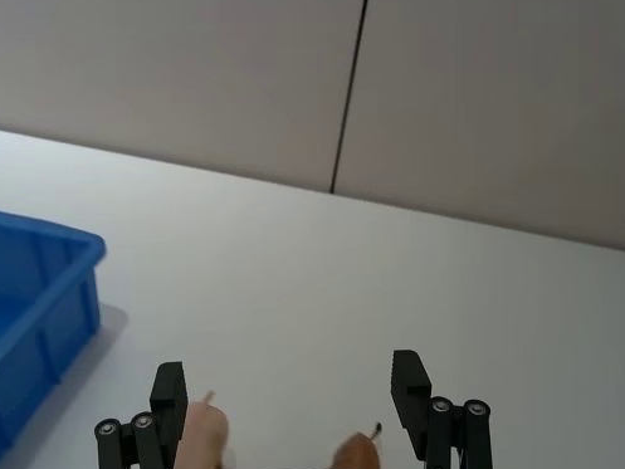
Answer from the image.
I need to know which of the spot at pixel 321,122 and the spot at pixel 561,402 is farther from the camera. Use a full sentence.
Of the spot at pixel 321,122 and the spot at pixel 561,402, the one with the larger depth is the spot at pixel 321,122.
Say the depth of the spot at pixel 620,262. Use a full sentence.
The spot at pixel 620,262 lies at roughly 53.0 cm from the camera.
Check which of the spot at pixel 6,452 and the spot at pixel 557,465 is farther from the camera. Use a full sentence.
From the camera's viewpoint, the farther of the spot at pixel 6,452 and the spot at pixel 557,465 is the spot at pixel 557,465.
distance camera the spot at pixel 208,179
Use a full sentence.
The z-distance from the camera to the spot at pixel 208,179 is 54.7 cm.
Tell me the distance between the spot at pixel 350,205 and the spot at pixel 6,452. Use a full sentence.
The actual distance between the spot at pixel 350,205 and the spot at pixel 6,452 is close to 38.7 cm.
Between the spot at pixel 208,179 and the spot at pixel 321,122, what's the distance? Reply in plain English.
Straight-line distance, the spot at pixel 208,179 to the spot at pixel 321,122: 13.9 cm.
